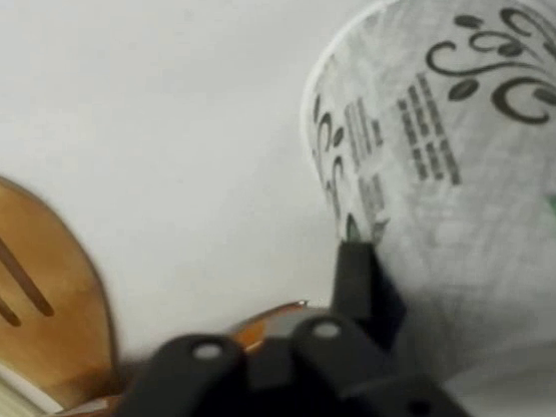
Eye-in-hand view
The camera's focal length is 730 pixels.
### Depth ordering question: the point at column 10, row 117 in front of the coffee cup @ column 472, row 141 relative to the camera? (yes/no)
no

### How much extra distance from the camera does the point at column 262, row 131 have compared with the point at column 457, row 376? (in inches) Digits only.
3.8

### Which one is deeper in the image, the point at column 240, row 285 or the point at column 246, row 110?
point at column 240, row 285

